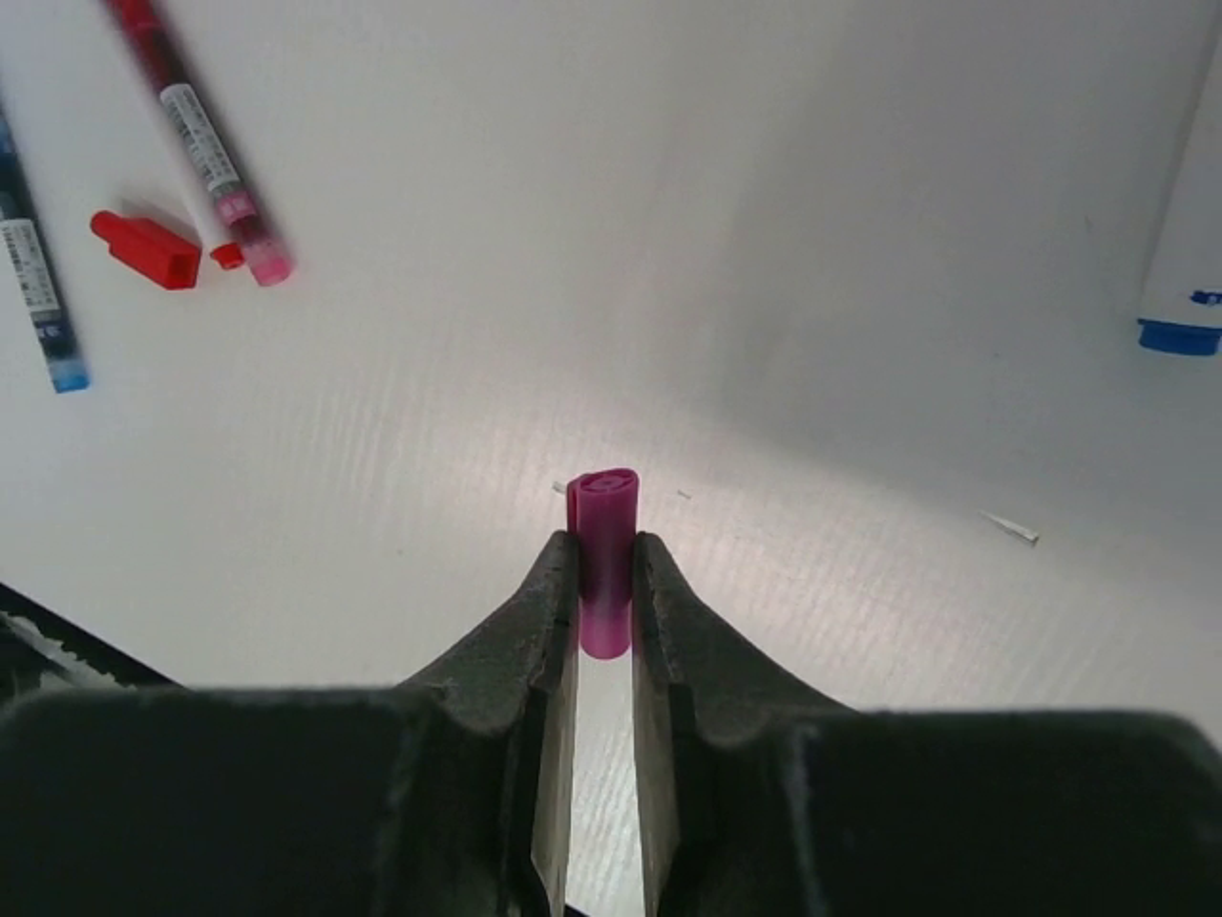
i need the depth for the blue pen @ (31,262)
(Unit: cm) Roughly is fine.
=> Its depth is about 25 centimetres.
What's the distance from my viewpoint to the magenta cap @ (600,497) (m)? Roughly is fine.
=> I'd say 0.13 metres.
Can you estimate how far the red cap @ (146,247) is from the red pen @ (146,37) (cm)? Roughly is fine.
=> Just about 6 centimetres.
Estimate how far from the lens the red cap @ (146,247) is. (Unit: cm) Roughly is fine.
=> 22 centimetres or so.
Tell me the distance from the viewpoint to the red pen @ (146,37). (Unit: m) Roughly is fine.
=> 0.21 metres from the camera.
